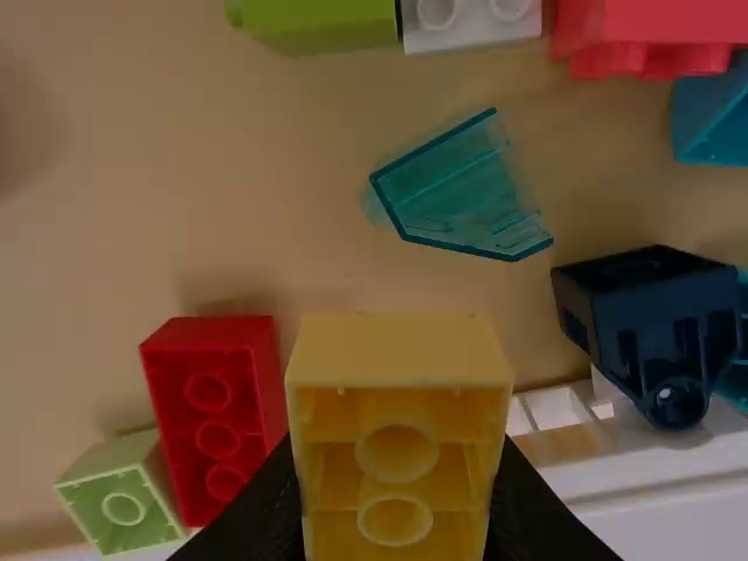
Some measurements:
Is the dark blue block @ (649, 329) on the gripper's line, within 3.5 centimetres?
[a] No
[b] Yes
[a] No
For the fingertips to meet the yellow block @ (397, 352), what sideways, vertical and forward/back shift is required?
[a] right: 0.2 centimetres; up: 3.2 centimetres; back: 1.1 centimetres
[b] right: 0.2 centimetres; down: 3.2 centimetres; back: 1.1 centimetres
[a] right: 0.2 centimetres; up: 3.2 centimetres; back: 1.1 centimetres
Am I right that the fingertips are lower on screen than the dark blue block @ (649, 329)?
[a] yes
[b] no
[a] yes
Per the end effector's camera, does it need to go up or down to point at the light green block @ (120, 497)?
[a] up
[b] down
[b] down
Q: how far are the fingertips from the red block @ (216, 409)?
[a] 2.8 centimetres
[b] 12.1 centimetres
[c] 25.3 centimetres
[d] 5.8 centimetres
[d] 5.8 centimetres
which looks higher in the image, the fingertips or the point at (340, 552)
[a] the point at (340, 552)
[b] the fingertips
[b] the fingertips
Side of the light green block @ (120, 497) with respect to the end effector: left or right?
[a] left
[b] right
[a] left
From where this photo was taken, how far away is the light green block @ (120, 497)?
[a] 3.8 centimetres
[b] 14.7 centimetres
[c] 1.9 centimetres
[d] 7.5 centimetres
[b] 14.7 centimetres
